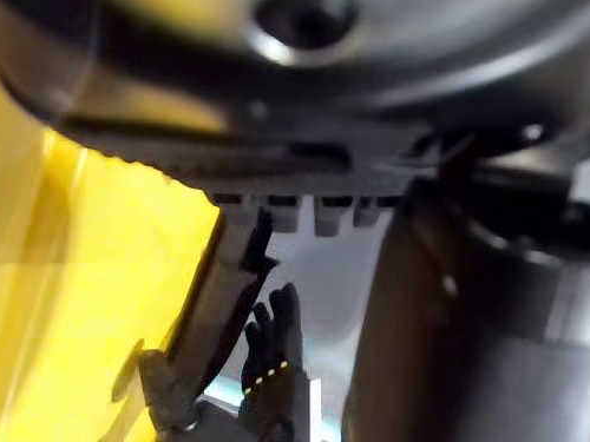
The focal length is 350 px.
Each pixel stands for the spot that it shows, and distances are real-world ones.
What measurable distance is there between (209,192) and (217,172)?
0.01 meters

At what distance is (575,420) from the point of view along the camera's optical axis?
4.3cm

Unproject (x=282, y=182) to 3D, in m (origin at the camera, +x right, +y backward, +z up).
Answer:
(-0.002, -0.071, 0.007)

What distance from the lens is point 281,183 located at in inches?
2.83

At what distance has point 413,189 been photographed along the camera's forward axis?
0.184ft

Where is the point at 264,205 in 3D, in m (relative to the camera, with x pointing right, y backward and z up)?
(-0.008, -0.096, 0.004)

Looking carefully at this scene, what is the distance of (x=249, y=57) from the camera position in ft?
0.16

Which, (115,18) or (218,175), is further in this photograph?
(218,175)

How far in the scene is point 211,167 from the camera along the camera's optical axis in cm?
6.7

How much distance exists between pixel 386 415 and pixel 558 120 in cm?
5.2

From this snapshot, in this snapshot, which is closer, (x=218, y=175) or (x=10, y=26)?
(x=10, y=26)

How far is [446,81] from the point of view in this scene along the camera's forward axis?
0.151 feet

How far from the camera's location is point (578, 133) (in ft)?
0.17

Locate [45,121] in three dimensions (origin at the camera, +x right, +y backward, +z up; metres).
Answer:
(-0.038, -0.059, 0.015)

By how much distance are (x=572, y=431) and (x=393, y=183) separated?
4.6cm

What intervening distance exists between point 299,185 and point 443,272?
3.5cm

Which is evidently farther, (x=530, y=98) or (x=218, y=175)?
(x=218, y=175)

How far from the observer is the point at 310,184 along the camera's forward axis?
0.233 ft

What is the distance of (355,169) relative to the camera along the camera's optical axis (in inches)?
2.43

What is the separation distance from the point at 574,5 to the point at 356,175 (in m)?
0.04

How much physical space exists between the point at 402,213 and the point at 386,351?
0.02 metres
